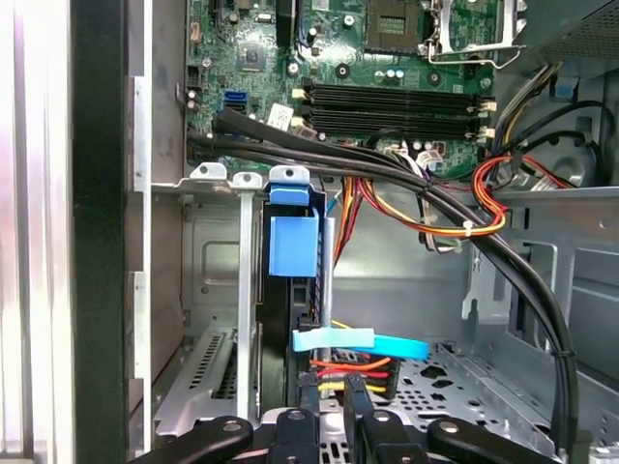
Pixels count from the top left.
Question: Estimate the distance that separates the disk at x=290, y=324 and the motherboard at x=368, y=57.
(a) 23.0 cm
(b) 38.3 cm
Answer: a

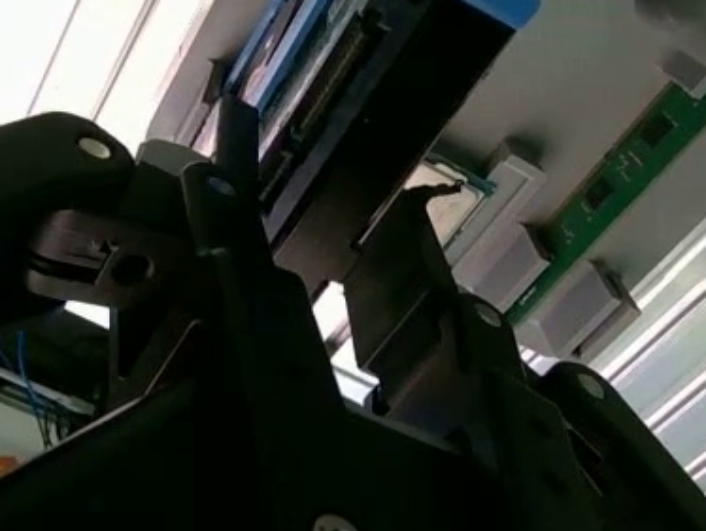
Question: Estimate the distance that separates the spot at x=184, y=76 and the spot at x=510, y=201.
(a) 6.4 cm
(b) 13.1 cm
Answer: b

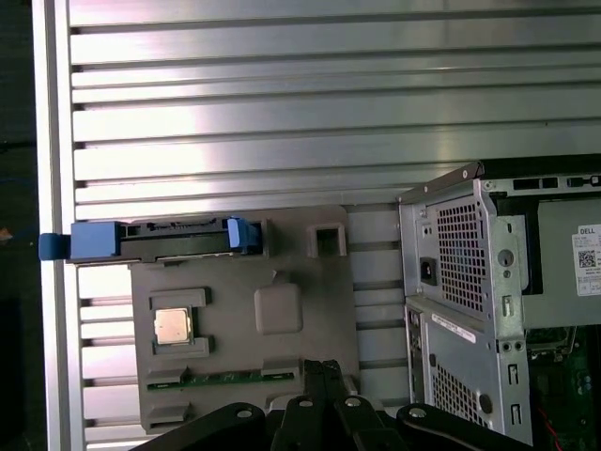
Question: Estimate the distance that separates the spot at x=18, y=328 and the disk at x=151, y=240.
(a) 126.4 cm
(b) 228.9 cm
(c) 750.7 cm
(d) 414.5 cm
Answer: a

